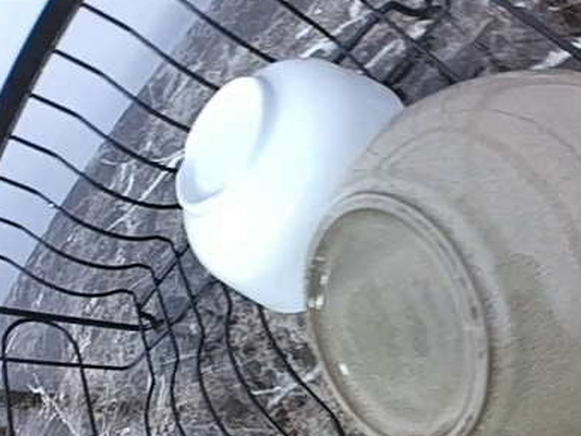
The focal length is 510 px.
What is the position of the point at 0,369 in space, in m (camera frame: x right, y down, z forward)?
(-0.406, 0.203, 0.615)

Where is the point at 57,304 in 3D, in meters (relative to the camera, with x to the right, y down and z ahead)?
(-0.244, 0.088, 0.494)

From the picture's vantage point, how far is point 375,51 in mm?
272

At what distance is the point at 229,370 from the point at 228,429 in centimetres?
3.4

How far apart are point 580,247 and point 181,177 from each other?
15.7cm

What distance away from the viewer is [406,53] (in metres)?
0.256

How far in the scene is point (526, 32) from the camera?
20.8 cm

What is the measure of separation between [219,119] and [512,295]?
0.140 meters

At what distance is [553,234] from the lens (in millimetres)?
89

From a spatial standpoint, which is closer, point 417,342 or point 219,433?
point 417,342

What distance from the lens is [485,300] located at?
0.294 ft

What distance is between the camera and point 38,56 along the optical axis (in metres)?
0.213

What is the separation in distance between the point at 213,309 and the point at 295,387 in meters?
0.084

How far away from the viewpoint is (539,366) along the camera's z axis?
8.6cm

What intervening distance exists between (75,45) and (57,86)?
0.166 feet

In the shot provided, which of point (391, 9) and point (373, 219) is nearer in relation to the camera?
point (373, 219)

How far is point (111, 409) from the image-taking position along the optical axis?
14.58 inches

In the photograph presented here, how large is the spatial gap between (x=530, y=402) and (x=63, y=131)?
1.791 ft

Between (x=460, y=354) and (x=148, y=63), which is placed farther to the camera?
(x=148, y=63)

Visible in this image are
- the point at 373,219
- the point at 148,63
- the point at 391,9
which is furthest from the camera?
the point at 148,63

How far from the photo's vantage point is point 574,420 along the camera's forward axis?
0.085 m

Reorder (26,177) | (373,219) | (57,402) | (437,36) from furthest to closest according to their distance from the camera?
1. (26,177)
2. (57,402)
3. (437,36)
4. (373,219)

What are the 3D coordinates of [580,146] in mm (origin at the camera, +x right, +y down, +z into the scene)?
(60, -16, 95)
